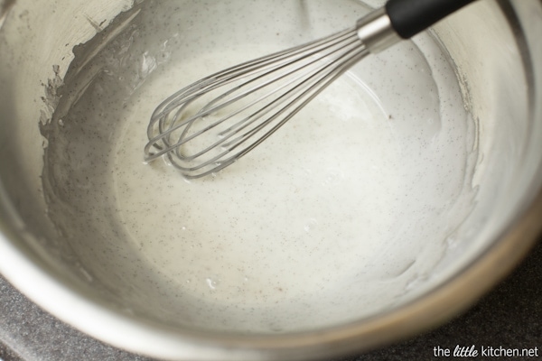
**Question:** Give the true size of the whisk wire loop along its longest axis. Round it.
**Answer:** It's about 13 centimeters long.

**Question:** Where along the depth axis is the whisk wire loop, counting from the camera? Round it.
**Answer:** Depth: 47 centimeters.

